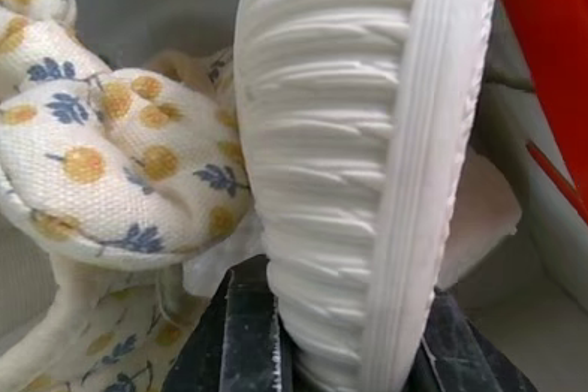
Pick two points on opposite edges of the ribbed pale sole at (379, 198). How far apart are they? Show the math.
Physical span ≈ 2.3 cm
Edge pixels: (252, 180), (450, 208)
Span in the image = √((450 - 252)² + (208 - 180)²) = 200 px
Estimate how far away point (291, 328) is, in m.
0.07
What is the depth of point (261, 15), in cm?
6.6
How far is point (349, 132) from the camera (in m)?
0.06
